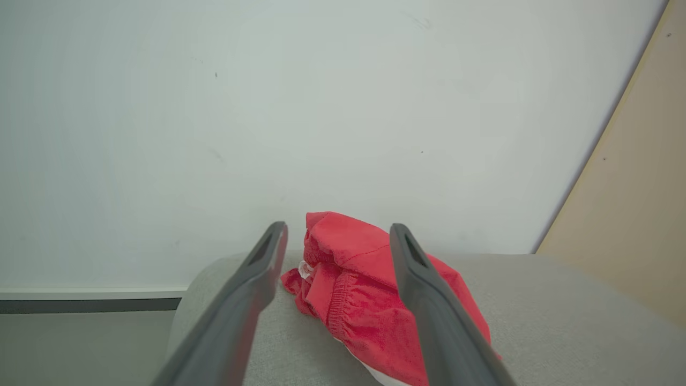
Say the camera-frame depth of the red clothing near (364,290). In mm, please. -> ~245 millimetres.
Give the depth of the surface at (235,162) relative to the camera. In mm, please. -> ~589 millimetres.
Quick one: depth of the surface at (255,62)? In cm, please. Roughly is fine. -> ~52 centimetres.
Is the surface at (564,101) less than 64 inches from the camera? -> Yes.
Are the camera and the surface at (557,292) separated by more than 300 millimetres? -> Yes.
